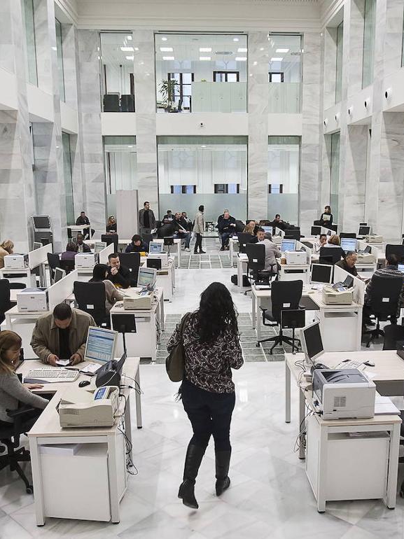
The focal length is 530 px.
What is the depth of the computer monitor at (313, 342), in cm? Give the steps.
Edges: (307, 325), (314, 360)
Real span ≈ 32.8 cm
Span in the image = √((314 - 307)² + (360 - 325)²) = 36 px
Depth = focal length × real span / span in the image = 530 × 32.8 / 36 = 482.9 cm
